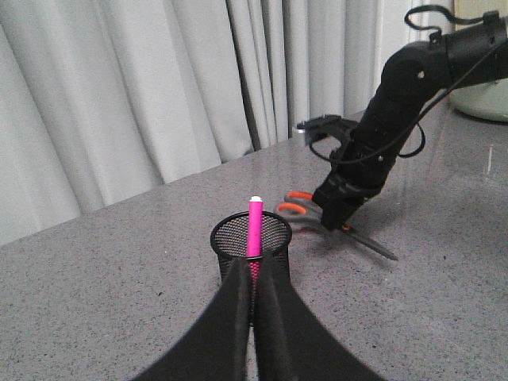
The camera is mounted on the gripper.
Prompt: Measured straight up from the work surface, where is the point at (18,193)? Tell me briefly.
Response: It's 2.9 inches up.

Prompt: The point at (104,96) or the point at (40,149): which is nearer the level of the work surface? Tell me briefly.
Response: The point at (40,149) is lower.

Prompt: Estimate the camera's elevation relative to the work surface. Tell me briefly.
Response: The camera is at 13.7 inches.

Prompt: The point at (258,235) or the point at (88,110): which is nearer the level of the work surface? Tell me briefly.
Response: It's the point at (258,235).

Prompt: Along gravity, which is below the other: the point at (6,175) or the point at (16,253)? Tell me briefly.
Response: The point at (16,253) is lower.

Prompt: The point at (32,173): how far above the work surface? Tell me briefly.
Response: Its height is 4.0 inches.

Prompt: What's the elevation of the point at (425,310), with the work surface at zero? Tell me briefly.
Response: Its height is 0.0 inches.

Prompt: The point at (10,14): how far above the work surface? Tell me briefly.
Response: It's 12.5 inches up.

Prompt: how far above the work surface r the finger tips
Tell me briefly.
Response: I'd estimate 10.4 inches.

